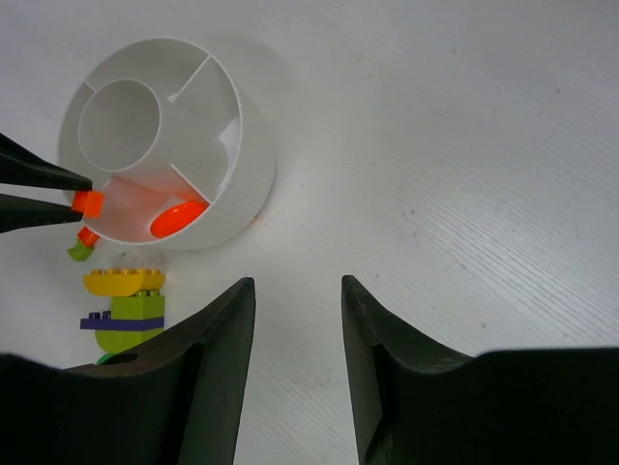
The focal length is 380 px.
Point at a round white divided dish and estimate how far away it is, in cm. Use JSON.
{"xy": [164, 133], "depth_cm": 23.6}
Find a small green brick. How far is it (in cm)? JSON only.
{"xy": [145, 305], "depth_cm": 32.5}
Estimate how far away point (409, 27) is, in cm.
32.4
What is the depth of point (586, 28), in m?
0.291
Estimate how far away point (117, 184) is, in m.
0.273
